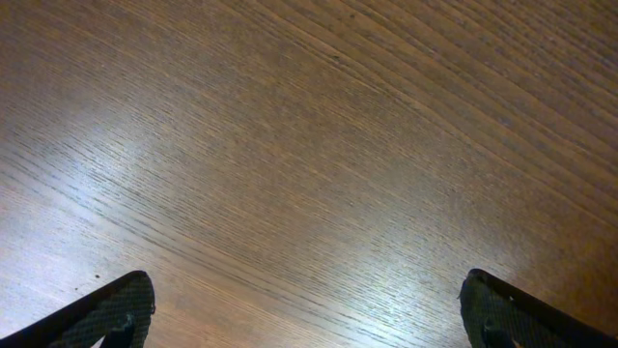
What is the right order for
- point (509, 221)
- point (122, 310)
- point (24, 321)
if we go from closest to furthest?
point (122, 310) → point (509, 221) → point (24, 321)

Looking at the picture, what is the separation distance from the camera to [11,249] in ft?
0.810

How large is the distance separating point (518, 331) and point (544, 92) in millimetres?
129

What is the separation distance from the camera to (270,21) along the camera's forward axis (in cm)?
15.5

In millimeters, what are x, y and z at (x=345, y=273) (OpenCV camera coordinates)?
(23, 66, 212)

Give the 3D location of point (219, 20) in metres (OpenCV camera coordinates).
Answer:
(-0.047, -0.078, 0.158)

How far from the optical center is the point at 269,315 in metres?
0.238

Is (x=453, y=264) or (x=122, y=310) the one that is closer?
(x=122, y=310)

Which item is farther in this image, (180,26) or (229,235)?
(229,235)

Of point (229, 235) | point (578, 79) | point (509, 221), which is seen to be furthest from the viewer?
point (229, 235)

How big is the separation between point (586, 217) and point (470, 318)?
5.41 inches

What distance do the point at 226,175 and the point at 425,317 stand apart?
0.550 ft

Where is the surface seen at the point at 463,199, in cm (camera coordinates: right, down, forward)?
(8.7, 1.4, 17.9)

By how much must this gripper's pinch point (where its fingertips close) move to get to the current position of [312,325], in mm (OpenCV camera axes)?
(2, 80, 141)

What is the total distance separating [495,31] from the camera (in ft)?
0.472

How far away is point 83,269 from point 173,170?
130 mm

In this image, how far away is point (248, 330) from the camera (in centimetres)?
24.8

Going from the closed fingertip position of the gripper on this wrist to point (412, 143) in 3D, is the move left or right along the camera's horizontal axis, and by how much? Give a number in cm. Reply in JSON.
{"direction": "right", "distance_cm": 5.6}

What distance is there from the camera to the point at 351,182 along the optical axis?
0.184 meters

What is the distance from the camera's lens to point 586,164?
16.2cm

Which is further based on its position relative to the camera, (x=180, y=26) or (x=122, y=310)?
(x=180, y=26)

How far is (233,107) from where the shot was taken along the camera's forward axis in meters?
0.176

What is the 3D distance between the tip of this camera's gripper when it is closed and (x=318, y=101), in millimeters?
103

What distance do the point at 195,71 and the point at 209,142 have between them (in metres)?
0.041

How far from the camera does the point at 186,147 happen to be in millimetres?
189

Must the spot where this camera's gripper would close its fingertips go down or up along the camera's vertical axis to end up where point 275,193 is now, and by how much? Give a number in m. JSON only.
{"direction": "up", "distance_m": 0.022}

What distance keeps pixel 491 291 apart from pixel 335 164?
112 millimetres
